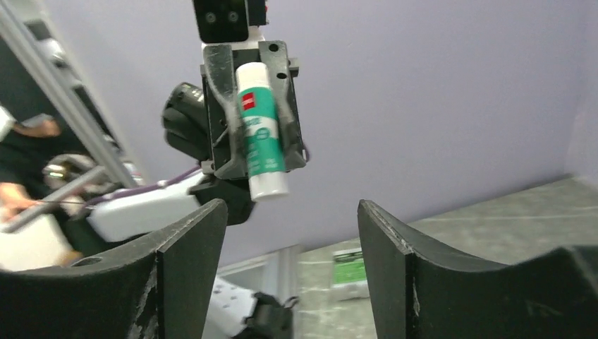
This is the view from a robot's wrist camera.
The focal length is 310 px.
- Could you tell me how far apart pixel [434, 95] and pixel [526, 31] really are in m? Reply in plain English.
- distance from pixel [434, 95] to pixel [526, 31] is roughly 0.207 metres
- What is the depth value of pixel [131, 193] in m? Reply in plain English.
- From the viewpoint of this photo, pixel [131, 193] is 0.407 metres away.
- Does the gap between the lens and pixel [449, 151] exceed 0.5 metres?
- Yes.
